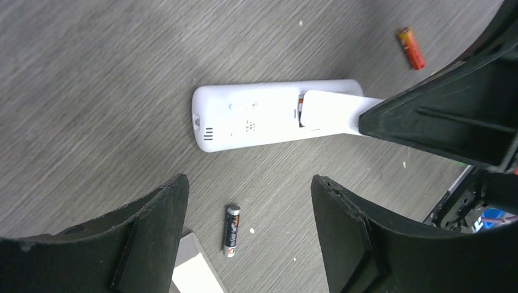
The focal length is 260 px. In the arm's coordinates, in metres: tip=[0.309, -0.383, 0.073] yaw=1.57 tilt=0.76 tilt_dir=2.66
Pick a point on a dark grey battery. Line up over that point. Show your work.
Dark grey battery: pixel (233, 209)
Where the gripper would land: (223, 156)
Offset right in the image: about 0.005 m
Offset up in the image: about -0.042 m
Image right, in the arm's axes = (cos(yaw), sin(yaw)) = (cos(1.57), sin(1.57)) = (0.001, 1.000)
Image up, in the arm's axes = (-sin(yaw), cos(yaw)) = (-1.000, 0.001)
Move = offset right * image right + offset up * image up = 0.005 * (0.001, 1.000) + (-0.042) * (-1.000, 0.001) = (0.042, 0.005) m
New position = tip + move = (0.309, -0.383) + (0.042, 0.005) = (0.351, -0.378) m
Distance to move = sqrt(0.042^2 + 0.005^2) = 0.042 m
Lined up before moving (within 0.02 m)? 0.042 >= 0.02, so no
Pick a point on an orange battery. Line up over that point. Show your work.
Orange battery: pixel (405, 35)
Where the gripper would land: (223, 156)
Offset right in the image: about 0.170 m
Offset up in the image: about 0.099 m
Image right, in the arm's axes = (cos(yaw), sin(yaw)) = (cos(1.57), sin(1.57)) = (0.001, 1.000)
Image up, in the arm's axes = (-sin(yaw), cos(yaw)) = (-1.000, 0.001)
Move = offset right * image right + offset up * image up = 0.170 * (0.001, 1.000) + 0.099 * (-1.000, 0.001) = (-0.099, 0.170) m
New position = tip + move = (0.309, -0.383) + (-0.099, 0.170) = (0.210, -0.213) m
Distance to move = sqrt((-0.099)^2 + 0.170^2) = 0.197 m
Lined up before moving (within 0.02 m)? 0.197 >= 0.02, so no
